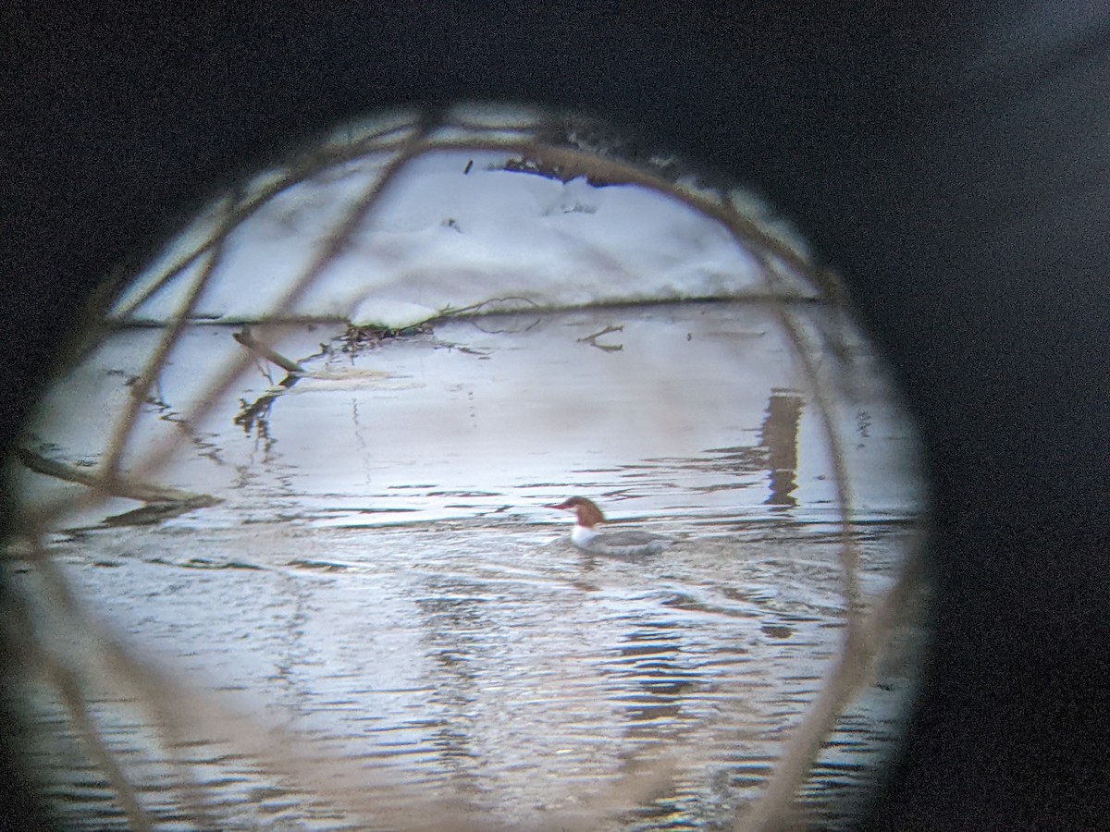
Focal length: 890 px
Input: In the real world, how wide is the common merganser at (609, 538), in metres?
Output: 0.167 metres or so.
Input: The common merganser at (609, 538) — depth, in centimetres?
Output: Somewhere near 377.2 centimetres.
